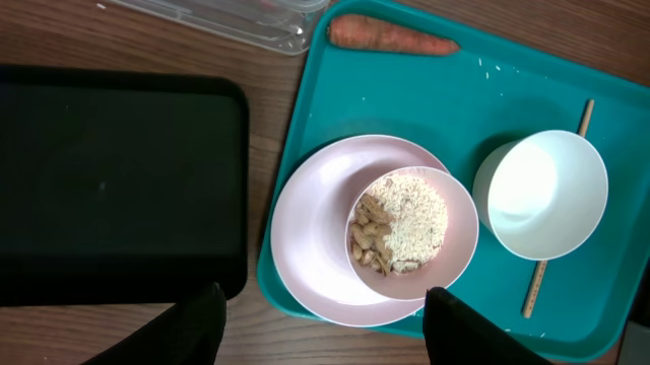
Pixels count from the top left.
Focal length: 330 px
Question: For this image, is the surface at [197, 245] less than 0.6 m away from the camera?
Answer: yes

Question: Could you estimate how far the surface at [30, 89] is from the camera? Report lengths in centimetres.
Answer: It's roughly 27.2 cm from the lens.

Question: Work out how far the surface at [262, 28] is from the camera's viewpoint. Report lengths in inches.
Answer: Depth: 11.2 in.

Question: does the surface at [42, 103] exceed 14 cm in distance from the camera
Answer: yes

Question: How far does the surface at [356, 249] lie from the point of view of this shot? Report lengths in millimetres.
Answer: 300 mm, roughly.

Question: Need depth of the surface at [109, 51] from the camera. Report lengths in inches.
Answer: The surface at [109, 51] sits about 10.9 in away.

